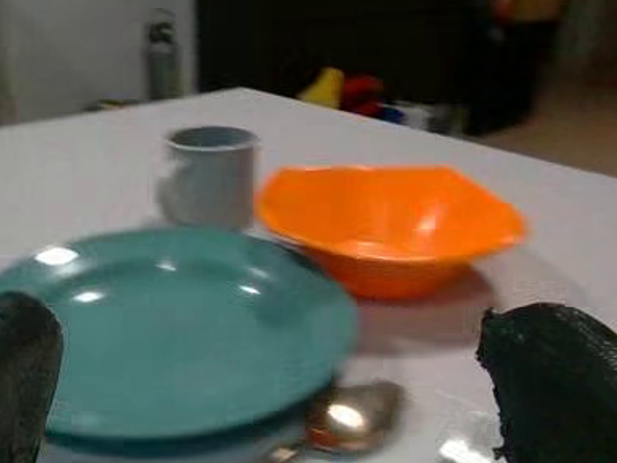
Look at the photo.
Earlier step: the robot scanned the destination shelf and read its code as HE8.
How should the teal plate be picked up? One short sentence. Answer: Grip it by the rim and keep it level while lifting.
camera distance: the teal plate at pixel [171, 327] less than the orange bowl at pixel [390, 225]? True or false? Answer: true
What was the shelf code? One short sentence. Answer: The shelf code was HE8.
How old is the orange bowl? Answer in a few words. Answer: Can't tell from the photo.
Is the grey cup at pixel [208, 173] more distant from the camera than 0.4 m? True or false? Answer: true
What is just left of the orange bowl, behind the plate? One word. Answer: Mug
